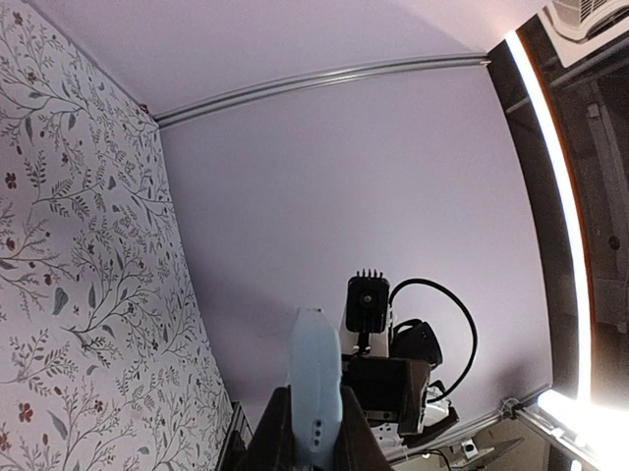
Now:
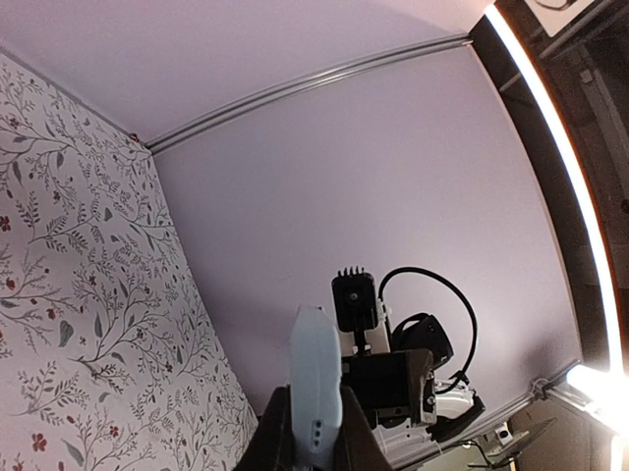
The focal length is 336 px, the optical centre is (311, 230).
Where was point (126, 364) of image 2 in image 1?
[115, 338]
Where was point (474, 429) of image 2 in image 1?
[442, 439]
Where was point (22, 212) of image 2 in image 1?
[29, 170]
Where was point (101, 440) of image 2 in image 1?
[86, 413]
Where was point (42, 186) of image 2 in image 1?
[52, 147]
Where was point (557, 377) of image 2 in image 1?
[528, 399]
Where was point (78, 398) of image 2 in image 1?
[66, 369]
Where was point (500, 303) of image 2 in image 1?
[482, 320]
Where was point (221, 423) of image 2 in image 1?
[198, 406]
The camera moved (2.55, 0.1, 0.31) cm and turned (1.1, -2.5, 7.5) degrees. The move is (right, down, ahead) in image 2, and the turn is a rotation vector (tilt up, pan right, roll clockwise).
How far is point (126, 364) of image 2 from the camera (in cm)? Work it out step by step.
Same point in image 1: (115, 338)
Lens distortion: too large to triangulate
Depth ≈ 34.6 cm
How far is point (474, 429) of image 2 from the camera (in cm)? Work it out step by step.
Same point in image 1: (442, 439)
Lens distortion: too large to triangulate
Depth ≈ 74.7 cm
